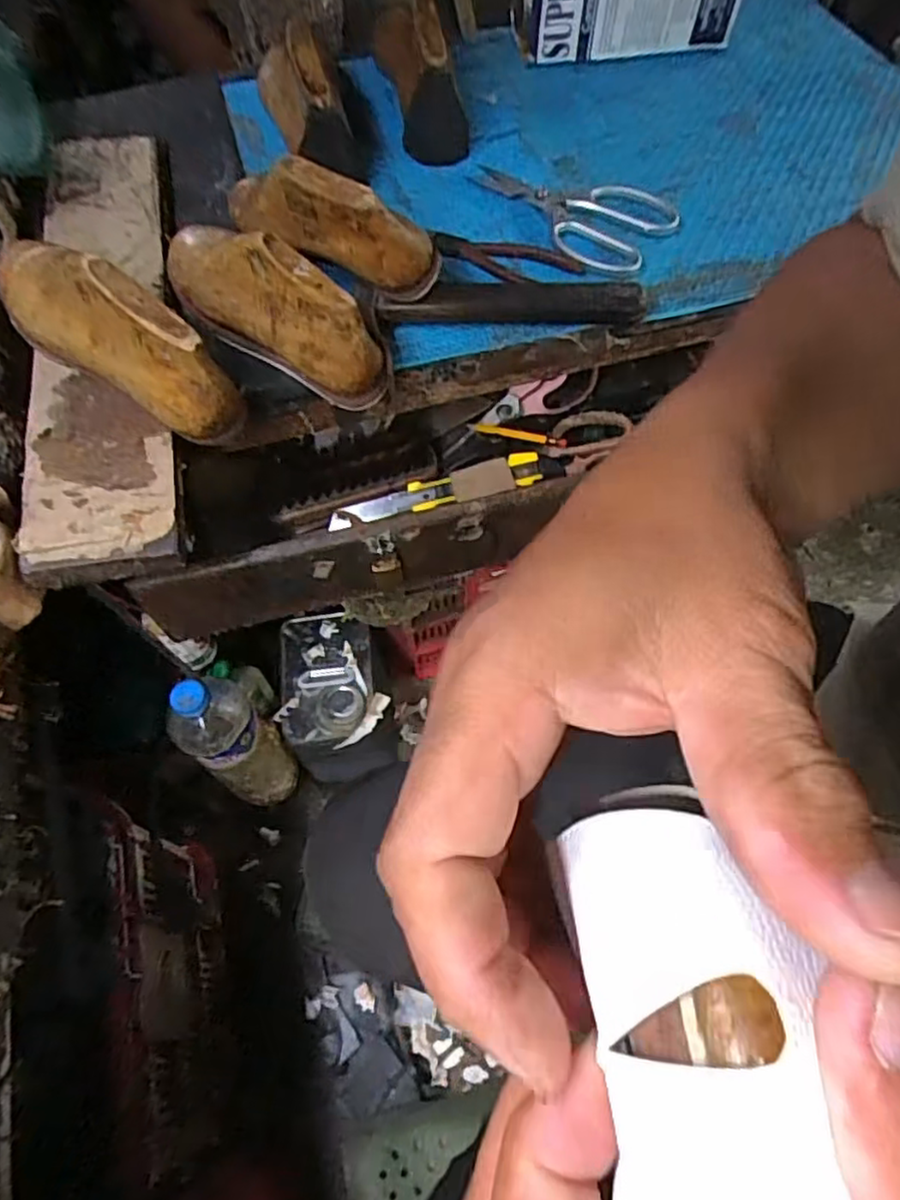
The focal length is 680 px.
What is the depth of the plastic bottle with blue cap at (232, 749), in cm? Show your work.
Endpoints: (177, 682), (290, 796)
Physical span ≈ 16.5 cm
Span in pixels = √((290 - 177)² + (796 - 682)²) = 161 px
Depth = focal length · physical span / span in pixels = 680 · 16.5 / 161 = 69.7 cm
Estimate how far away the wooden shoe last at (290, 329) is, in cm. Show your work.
Endpoints: (170, 244), (388, 369)
Physical span ≈ 19.3 cm
Span in pixels = √((388 - 170)² + (369 - 244)²) = 251 px
Depth = focal length · physical span / span in pixels = 680 · 19.3 / 251 = 52.3 cm
